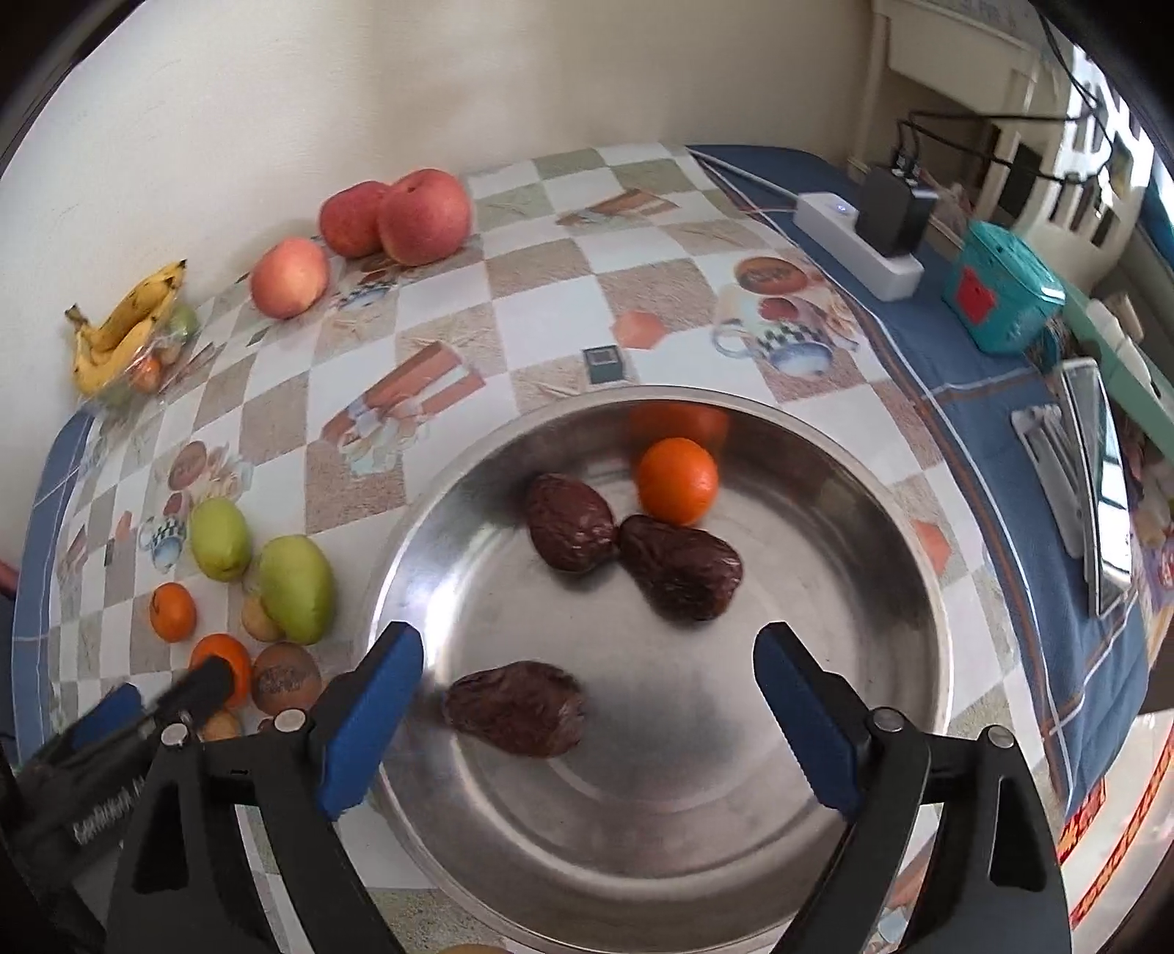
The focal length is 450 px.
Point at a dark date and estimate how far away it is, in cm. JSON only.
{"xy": [690, 574], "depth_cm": 15.9}
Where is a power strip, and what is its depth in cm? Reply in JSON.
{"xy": [825, 216], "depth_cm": 26.5}
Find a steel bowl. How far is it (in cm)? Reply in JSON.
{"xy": [679, 829], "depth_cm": 14.3}
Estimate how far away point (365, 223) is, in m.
0.296
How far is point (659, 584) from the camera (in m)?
0.168
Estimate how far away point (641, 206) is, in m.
0.318
